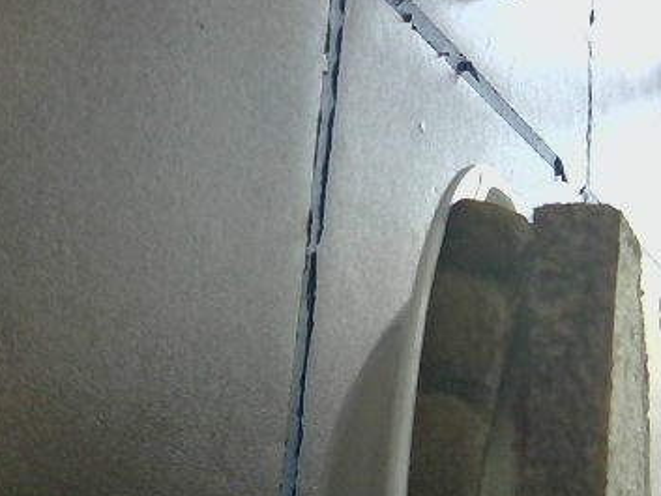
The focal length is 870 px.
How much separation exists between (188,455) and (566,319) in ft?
0.33

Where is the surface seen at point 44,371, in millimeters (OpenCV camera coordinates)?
(-56, 24, 173)

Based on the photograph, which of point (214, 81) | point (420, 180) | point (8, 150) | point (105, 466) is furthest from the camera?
point (420, 180)

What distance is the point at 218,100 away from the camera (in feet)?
0.73

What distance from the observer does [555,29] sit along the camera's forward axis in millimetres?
536

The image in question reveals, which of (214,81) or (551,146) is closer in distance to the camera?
(214,81)

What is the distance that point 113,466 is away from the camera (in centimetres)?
19.2

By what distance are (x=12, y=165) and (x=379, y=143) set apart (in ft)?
0.54

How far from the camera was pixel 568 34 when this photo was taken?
0.57 m

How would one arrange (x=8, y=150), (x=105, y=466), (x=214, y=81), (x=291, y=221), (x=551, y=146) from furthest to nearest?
(x=551, y=146), (x=291, y=221), (x=214, y=81), (x=105, y=466), (x=8, y=150)

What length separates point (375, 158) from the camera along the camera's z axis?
0.31 meters

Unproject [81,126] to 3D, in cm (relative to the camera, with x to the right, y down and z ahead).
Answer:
(-5.2, -2.5, 17.9)

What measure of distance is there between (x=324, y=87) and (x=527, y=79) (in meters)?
0.24

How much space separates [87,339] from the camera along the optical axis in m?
0.18

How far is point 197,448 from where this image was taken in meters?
0.22

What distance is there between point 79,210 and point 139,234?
2.0 centimetres

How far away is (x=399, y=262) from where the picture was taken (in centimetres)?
32.8

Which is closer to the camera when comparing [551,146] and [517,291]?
[517,291]

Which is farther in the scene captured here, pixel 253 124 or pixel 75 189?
pixel 253 124

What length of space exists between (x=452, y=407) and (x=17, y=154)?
0.10 m

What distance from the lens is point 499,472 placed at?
161 mm

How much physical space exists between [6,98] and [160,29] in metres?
0.05

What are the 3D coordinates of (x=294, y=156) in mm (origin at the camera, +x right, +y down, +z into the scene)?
(-11, -27, 257)
